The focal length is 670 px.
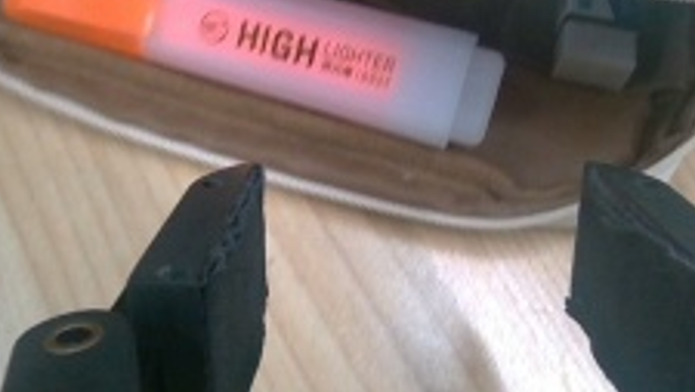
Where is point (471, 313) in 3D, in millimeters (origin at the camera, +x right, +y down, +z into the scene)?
(28, 26, 150)

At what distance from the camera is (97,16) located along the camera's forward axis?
157 mm

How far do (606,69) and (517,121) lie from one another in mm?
24

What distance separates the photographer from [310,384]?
14.5 cm

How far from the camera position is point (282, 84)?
0.151 meters

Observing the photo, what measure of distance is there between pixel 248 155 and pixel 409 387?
0.209 feet

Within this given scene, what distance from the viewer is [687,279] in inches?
2.81

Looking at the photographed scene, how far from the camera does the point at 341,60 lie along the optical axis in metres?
0.145

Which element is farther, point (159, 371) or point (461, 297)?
point (461, 297)

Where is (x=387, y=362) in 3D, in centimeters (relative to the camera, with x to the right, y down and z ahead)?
(0.9, 3.6, 14.6)

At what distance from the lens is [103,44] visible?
0.526 ft

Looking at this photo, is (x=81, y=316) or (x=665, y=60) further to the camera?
(x=665, y=60)

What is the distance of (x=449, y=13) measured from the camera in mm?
174

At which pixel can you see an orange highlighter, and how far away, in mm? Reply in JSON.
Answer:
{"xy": [251, 38], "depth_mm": 150}

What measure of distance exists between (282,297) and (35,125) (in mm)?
79

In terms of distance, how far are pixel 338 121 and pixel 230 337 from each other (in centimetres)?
8.4

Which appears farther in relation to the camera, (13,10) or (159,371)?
(13,10)

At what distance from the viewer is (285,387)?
0.144 metres
